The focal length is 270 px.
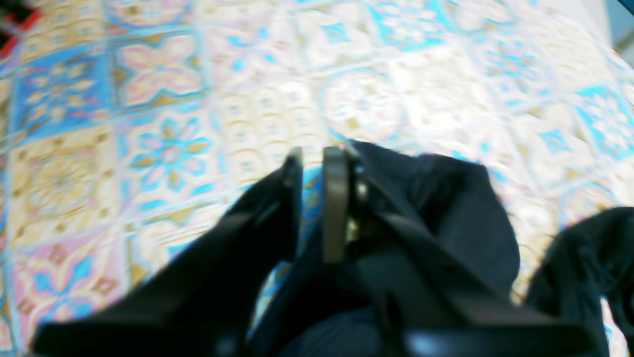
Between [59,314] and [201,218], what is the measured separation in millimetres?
117

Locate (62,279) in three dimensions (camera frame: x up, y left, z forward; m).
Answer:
(-0.073, 0.195, 0.198)

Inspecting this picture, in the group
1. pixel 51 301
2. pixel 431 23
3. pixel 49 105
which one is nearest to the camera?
pixel 51 301

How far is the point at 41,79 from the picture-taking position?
24.0cm

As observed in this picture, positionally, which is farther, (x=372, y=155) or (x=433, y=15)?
(x=433, y=15)

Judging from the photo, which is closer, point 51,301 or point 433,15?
point 51,301

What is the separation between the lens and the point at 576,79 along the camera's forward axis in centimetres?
29.1

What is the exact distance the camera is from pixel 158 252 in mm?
209

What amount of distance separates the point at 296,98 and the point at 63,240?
221mm

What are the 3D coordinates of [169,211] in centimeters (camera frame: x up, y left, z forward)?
(-2.4, 12.5, 21.8)

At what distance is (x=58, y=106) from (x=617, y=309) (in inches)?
19.78

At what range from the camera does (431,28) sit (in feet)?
0.97

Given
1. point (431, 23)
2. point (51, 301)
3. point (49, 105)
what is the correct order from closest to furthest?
point (51, 301) → point (49, 105) → point (431, 23)

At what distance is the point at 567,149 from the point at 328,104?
24.0 centimetres

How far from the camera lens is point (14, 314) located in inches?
7.41

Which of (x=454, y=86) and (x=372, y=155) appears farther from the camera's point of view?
(x=454, y=86)

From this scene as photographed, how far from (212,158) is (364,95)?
154 millimetres

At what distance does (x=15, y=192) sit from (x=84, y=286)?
10.0 centimetres

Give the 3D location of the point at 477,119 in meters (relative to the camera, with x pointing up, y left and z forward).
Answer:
(0.061, -0.153, 0.266)

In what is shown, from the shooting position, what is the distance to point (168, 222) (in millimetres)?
216

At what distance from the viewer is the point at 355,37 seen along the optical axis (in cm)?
28.3

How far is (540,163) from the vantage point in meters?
0.26

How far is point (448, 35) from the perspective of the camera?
295mm
